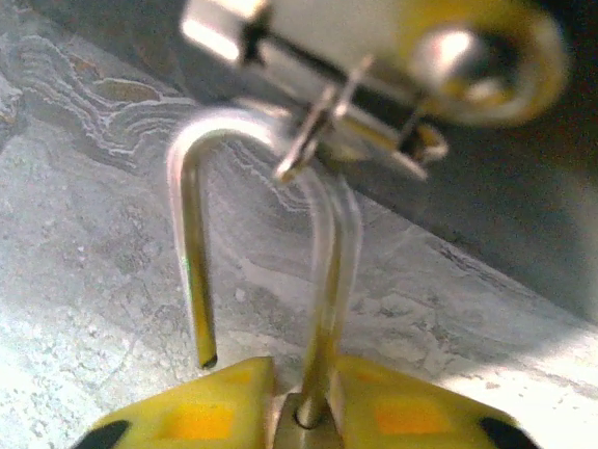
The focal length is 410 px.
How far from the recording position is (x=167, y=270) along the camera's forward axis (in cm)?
9.7

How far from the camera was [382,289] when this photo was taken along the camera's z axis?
93 mm

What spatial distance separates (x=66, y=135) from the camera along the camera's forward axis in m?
0.100

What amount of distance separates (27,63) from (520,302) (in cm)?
13.2

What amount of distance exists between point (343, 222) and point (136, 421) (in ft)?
0.186

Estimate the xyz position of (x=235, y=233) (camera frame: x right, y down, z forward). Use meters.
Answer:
(-0.015, 0.002, 0.096)

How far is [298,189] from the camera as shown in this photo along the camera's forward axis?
0.096 m

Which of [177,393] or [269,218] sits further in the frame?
[269,218]

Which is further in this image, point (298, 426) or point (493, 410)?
point (298, 426)

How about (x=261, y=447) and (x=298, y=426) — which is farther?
(x=298, y=426)

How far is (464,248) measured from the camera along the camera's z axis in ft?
0.302

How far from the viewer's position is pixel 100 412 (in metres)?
0.097

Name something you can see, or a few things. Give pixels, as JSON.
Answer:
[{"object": "blurry metal hasp", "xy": [358, 132]}]

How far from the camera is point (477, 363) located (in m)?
0.091

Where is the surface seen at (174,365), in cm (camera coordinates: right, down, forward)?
(-3.0, 3.3, 9.6)

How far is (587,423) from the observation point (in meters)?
0.089

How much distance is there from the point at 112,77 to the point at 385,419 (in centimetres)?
9.8

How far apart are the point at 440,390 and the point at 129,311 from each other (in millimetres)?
71
